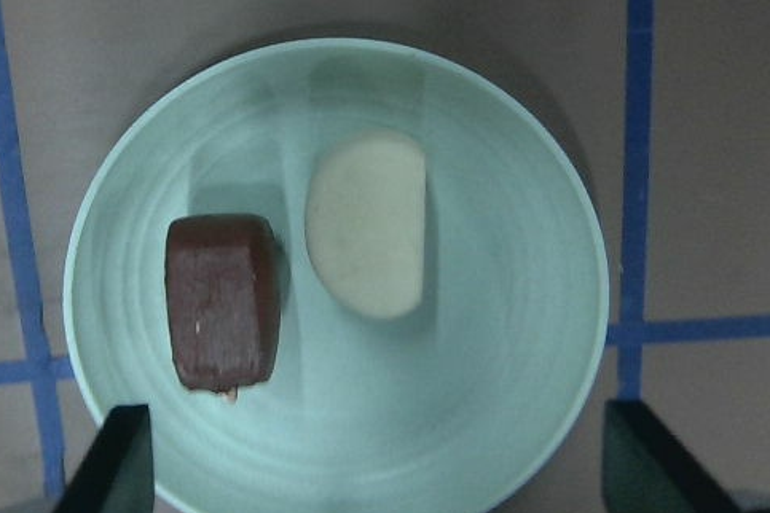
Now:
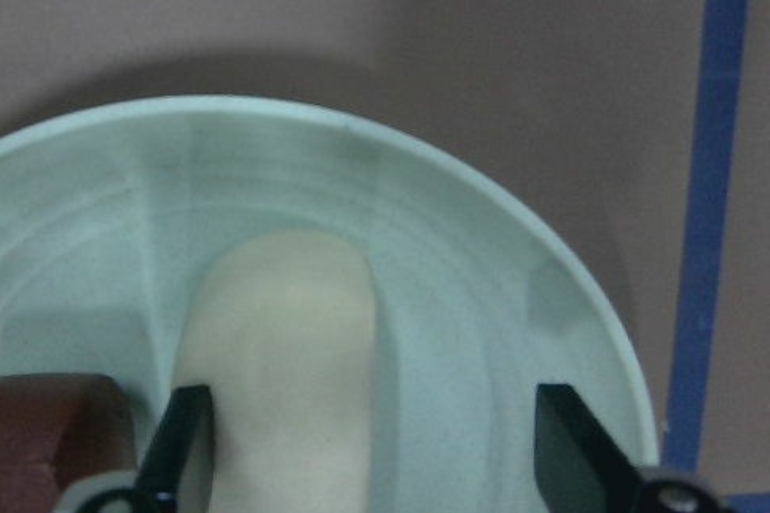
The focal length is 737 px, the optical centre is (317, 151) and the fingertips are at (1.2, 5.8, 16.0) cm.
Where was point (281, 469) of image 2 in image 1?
[369, 256]
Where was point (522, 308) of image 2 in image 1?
[520, 179]
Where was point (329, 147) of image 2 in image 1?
[399, 72]
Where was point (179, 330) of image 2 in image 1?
[304, 195]
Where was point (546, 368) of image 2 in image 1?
[536, 219]
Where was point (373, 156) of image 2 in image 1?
[427, 79]
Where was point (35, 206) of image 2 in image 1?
[221, 114]
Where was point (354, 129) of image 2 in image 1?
[416, 57]
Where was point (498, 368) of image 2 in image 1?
[507, 224]
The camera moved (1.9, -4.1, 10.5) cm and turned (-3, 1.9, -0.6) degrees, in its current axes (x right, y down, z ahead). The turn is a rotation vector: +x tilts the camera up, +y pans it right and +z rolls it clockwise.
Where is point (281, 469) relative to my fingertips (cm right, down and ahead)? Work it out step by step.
Match in image 1: (369, 256)
Lens distortion: small
With the camera's turn undone = (369, 256) rotated by (3, -1.9, 0.6) degrees = (343, 217)
Parallax in y = 217 - 469 = -252 px
Pixels from centre = 217 - 151 = 66 px
Depth = (focal length * move down - pixels from centre * move ahead) / parallax = (737 * (-4.1) - 66 * 10.5) / (-252) = (-3021.7 - 693) / (-252) = -3714.7 / (-252) = 14.7 cm
Right of the camera = (x - centre x) * depth / focal length = (281 - 317) * 14.7 / 737 = -0.7 cm
Down from the camera = (y - centre y) * depth / focal length = (469 - 151) * 14.7 / 737 = 6.3 cm
From the fingertips = (right, down, depth) - fingertips = (-0.7, 6.3, 14.7) - (1.2, 5.8, 16.0) = (-1.9, 0.5, -1.3) cm
Between the fingers? yes
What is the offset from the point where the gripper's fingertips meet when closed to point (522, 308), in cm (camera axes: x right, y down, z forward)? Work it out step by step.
Match in image 1: (520, 179)
Lens distortion: small
With the camera's turn undone = (520, 179) rotated by (3, -1.9, 0.6) degrees = (494, 142)
Parallax in y = 142 - 308 = -166 px
Pixels from centre = 142 - 151 = -9 px
Depth = (focal length * move down - pixels from centre * move ahead) / parallax = (737 * (-4.1) - (-9) * 10.5) / (-166) = (-3021.7 - (-94.5)) / (-166) = -2927.2 / (-166) = 17.6 cm
Right of the camera = (x - centre x) * depth / focal length = (522 - 317) * 17.6 / 737 = 4.9 cm
Down from the camera = (y - centre y) * depth / focal length = (308 - 151) * 17.6 / 737 = 3.7 cm
From the fingertips = (right, down, depth) - fingertips = (4.9, 3.7, 17.6) - (1.2, 5.8, 16.0) = (3.7, -2.1, 1.6) cm
Between the fingers? no
